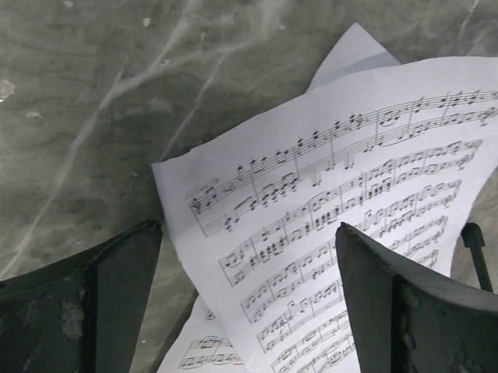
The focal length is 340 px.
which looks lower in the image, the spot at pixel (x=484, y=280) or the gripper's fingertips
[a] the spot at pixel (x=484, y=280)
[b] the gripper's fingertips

[a] the spot at pixel (x=484, y=280)

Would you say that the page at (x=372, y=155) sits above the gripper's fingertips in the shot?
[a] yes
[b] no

[a] yes

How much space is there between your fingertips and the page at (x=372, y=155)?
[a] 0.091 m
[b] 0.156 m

[a] 0.091 m

